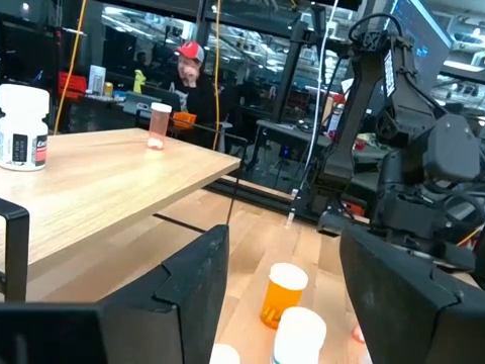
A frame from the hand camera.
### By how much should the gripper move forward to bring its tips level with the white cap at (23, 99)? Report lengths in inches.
6.8 inches

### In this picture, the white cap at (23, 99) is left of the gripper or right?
Left

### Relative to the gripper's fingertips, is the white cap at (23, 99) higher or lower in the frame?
Higher

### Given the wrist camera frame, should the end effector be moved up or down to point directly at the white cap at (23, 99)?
Up

